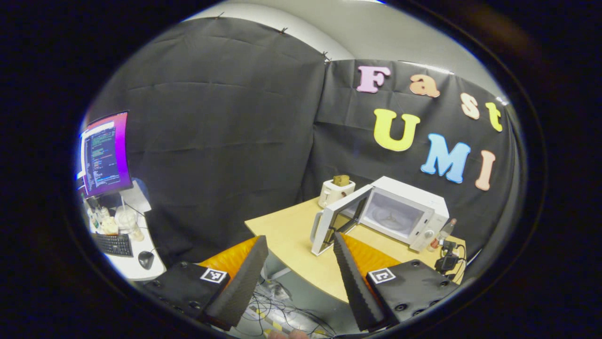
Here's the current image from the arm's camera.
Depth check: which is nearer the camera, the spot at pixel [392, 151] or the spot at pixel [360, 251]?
the spot at pixel [360, 251]
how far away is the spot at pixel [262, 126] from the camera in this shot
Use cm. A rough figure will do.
93 centimeters
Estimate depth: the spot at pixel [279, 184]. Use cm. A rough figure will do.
117 centimeters
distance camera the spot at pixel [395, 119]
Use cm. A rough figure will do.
90 centimeters
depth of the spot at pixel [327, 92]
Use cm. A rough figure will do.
119 centimeters
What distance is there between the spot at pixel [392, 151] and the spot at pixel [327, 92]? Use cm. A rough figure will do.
83 centimeters
